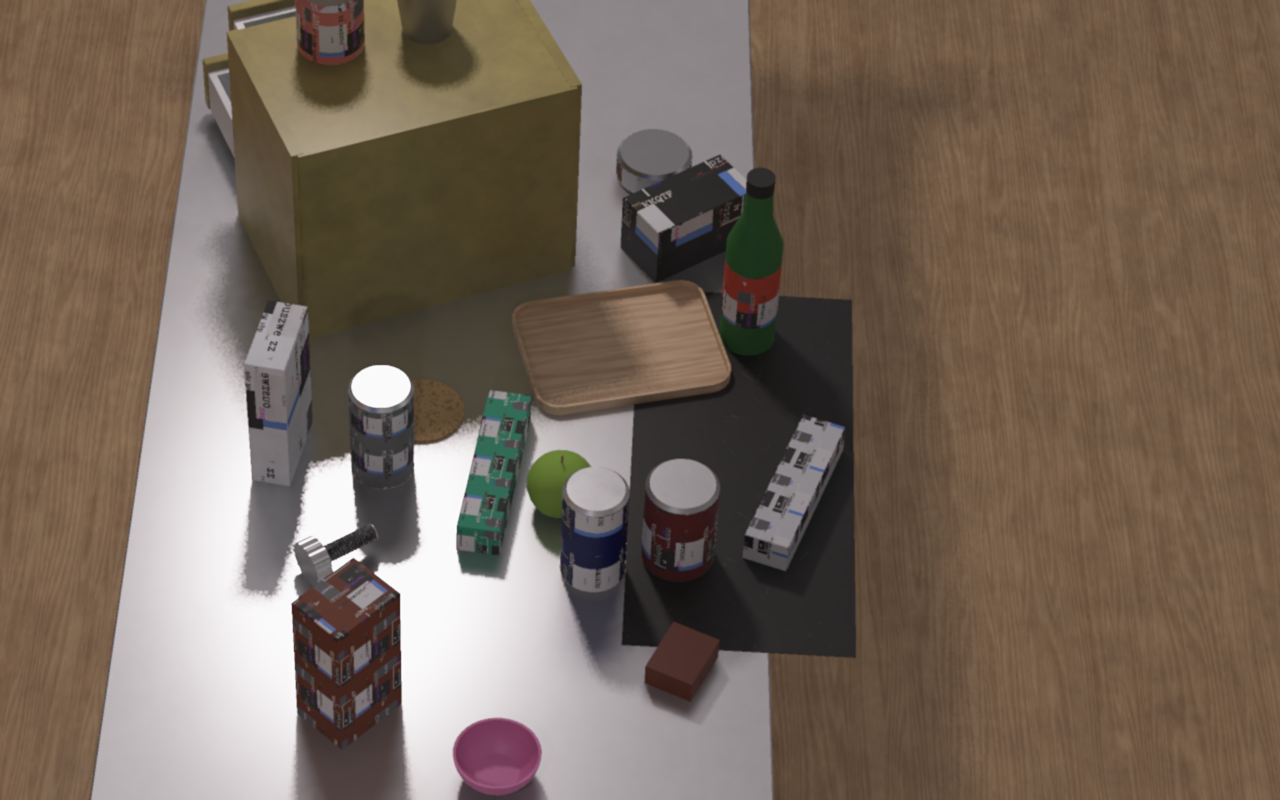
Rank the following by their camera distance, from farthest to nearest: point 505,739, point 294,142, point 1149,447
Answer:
point 1149,447 > point 294,142 > point 505,739

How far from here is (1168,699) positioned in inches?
164.04

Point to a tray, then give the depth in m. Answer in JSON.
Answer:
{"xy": [620, 347], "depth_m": 3.578}

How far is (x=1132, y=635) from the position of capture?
13.899ft

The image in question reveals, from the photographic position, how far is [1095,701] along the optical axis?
163.77 inches

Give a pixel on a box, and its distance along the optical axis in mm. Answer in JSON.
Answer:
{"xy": [682, 218], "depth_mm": 3615}

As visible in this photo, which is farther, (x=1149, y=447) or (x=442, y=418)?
(x=1149, y=447)

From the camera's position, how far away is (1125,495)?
4.403 m

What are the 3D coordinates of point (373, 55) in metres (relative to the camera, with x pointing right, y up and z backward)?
(-0.279, 0.361, -3.496)

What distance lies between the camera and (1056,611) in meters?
4.259

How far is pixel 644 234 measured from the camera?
362.7 cm

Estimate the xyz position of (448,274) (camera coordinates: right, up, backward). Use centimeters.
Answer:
(-20.6, 13.5, -359.0)

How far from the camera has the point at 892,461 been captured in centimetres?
442.8

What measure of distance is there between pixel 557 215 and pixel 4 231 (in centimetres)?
133.4

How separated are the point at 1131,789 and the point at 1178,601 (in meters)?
0.316

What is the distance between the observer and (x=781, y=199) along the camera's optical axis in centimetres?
477.3

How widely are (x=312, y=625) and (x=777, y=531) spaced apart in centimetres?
52.1

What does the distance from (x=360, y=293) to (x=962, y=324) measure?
50.87 inches

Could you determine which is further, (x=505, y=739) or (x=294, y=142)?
(x=294, y=142)
